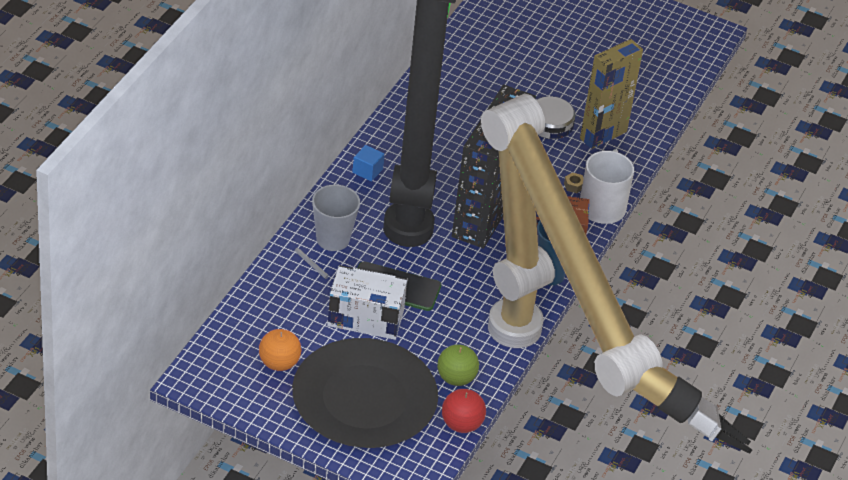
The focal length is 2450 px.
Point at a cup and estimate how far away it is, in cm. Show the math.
Pixel: (334, 215)
Endpoints: (336, 185), (336, 250)
Apparent span = 250 − 185 = 65 px
True span ≈ 11.1 cm
Depth = focal length × true span ÷ apparent span = 2450 × 11.1 ÷ 65 = 418.4 cm
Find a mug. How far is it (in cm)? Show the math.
Pixel: (607, 185)
Endpoints: (599, 222), (613, 150)
Apparent span = √((613 − 599)² + (222 − 150)²) = 73 px
True span ≈ 13.0 cm
Depth = focal length × true span ÷ apparent span = 2450 × 13.0 ÷ 73 = 436.3 cm
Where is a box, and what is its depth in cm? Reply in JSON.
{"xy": [611, 93], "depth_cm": 435.8}
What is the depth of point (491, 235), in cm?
425.0
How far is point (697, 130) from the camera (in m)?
5.651
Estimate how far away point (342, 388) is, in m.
3.968
